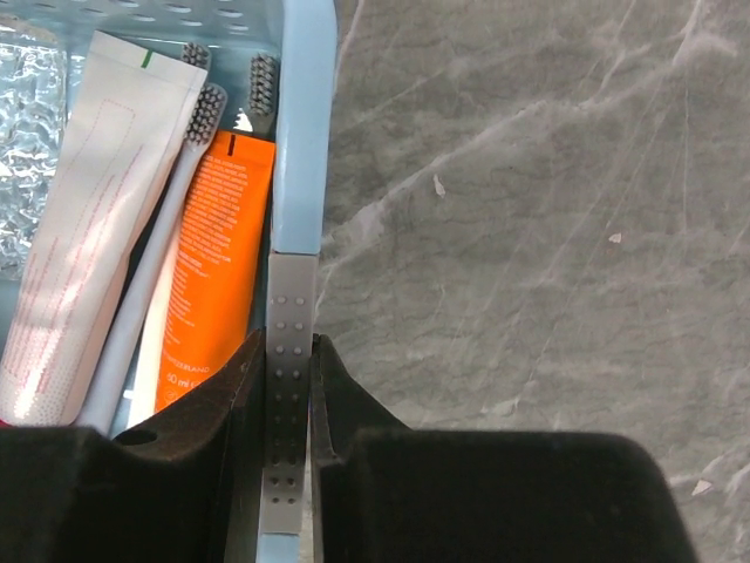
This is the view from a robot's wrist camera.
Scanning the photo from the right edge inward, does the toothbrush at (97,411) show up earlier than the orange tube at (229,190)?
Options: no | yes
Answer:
no
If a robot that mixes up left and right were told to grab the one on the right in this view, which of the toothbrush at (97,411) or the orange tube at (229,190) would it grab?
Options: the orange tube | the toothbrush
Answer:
the toothbrush
